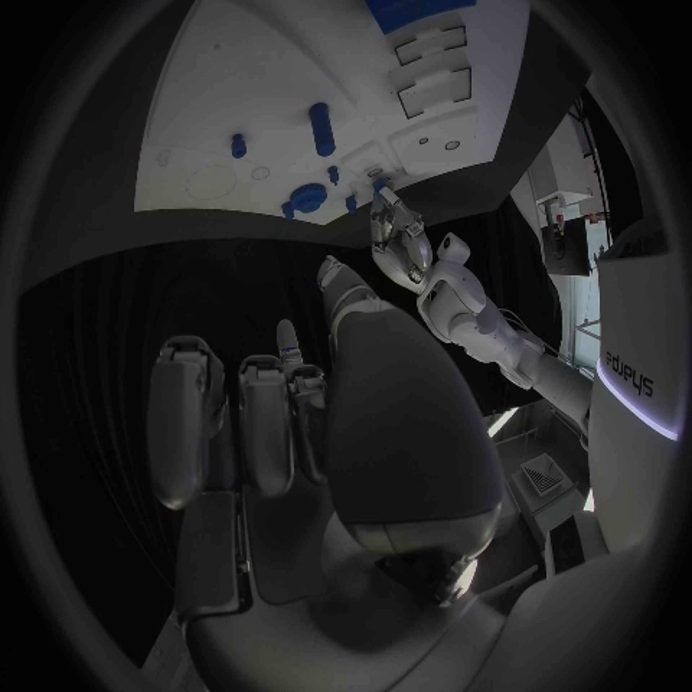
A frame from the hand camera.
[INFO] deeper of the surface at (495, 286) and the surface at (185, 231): the surface at (495, 286)
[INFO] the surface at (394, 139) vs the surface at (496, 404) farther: the surface at (496, 404)
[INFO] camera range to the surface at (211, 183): 172 millimeters
